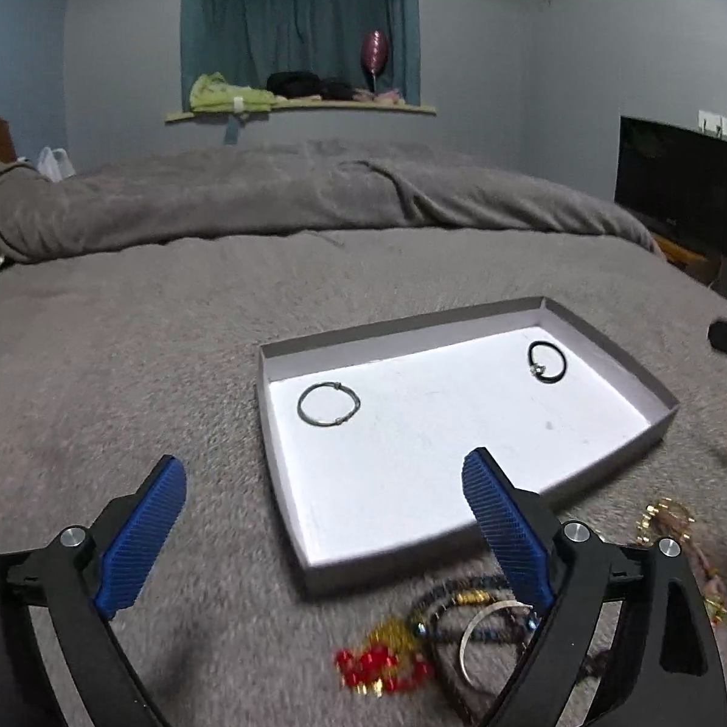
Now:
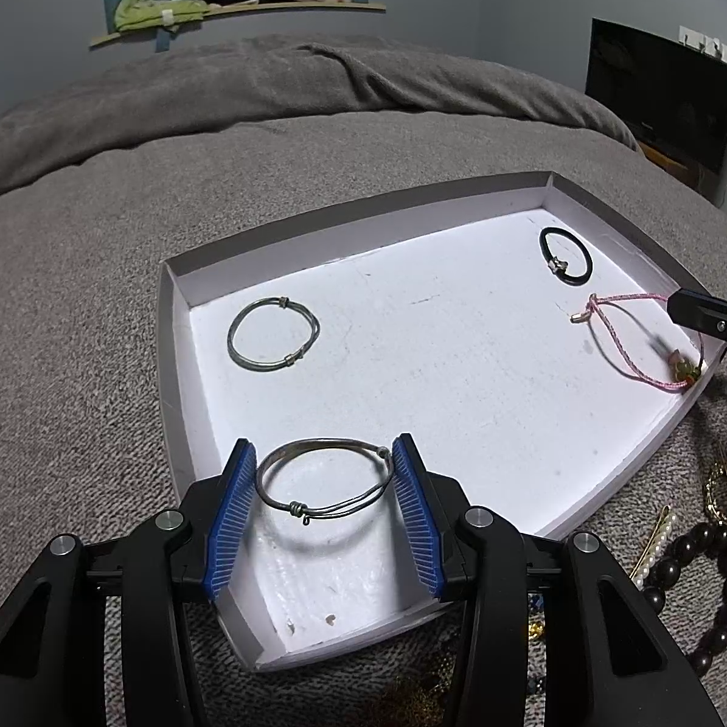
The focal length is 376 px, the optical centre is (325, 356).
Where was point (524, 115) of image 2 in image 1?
[548, 228]
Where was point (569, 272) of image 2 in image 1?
[546, 374]
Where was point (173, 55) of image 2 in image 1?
[246, 150]
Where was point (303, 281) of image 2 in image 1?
[352, 373]
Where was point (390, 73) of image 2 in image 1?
[433, 193]
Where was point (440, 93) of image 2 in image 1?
[475, 212]
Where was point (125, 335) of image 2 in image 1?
[222, 394]
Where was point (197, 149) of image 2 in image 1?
[269, 252]
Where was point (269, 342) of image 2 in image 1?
[326, 409]
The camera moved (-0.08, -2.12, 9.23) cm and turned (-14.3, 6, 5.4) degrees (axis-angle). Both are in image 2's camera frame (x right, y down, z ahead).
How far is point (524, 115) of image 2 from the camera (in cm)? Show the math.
Same point in image 1: (548, 228)
Lens distortion: too large to triangulate
Estimated depth ≈ 54.8 cm
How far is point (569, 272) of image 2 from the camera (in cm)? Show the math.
Same point in image 1: (546, 374)
Lens distortion: too large to triangulate
Estimated depth ≈ 20.7 cm
